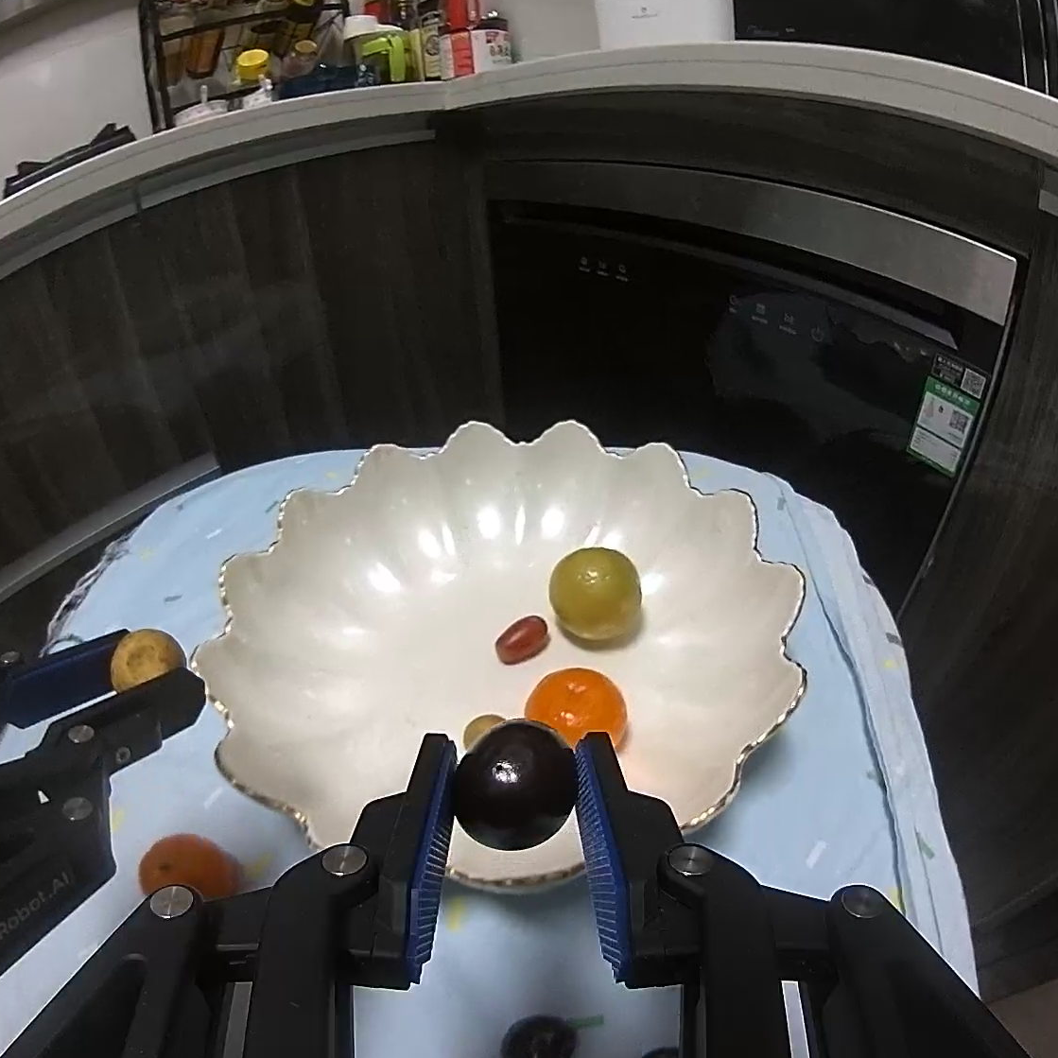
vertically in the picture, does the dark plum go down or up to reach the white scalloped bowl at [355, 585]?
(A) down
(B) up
B
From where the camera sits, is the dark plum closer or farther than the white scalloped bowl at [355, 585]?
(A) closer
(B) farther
A
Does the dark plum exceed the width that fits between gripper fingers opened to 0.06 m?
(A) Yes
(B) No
B
